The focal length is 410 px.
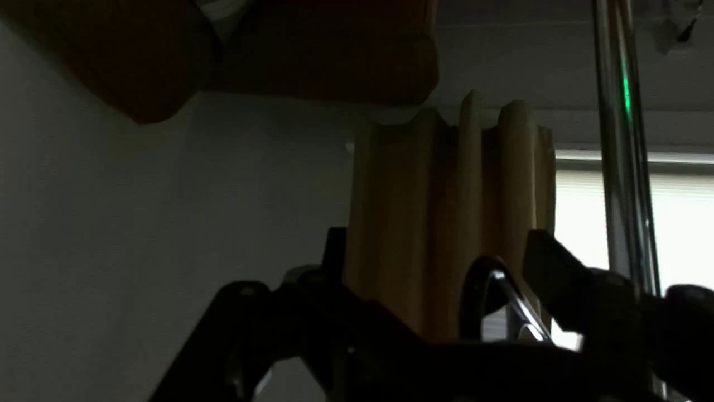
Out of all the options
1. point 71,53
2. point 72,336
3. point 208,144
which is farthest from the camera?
point 208,144

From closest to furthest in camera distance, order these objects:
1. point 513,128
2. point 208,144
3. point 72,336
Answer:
point 513,128, point 72,336, point 208,144

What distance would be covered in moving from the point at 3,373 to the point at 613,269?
55.06 inches

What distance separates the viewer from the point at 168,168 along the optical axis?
152.0cm

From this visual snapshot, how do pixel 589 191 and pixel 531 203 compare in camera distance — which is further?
pixel 589 191

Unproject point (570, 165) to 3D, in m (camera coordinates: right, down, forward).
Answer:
(0.631, -0.112, 1.228)

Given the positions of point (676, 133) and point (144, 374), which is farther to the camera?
point (144, 374)

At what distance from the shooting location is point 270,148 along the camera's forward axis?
150.3cm

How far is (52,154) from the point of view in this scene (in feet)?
3.61

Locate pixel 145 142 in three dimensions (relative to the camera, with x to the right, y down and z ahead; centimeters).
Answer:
(-73.8, -21.0, 141.0)

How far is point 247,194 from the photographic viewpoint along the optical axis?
145.2 centimetres

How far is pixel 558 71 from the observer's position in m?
1.35

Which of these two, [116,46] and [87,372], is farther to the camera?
[87,372]

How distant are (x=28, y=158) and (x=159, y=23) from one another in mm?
485

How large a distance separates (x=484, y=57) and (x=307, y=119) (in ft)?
2.20

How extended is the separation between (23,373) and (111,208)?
49.9 centimetres

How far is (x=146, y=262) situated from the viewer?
143.5 cm

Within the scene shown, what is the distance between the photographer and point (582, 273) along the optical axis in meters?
0.13

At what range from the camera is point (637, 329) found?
3.59 inches

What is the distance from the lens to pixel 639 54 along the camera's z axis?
1.33 metres

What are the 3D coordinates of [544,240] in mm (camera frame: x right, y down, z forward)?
(67, 13, 148)

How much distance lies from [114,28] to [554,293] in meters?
1.08

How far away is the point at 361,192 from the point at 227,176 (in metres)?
0.59
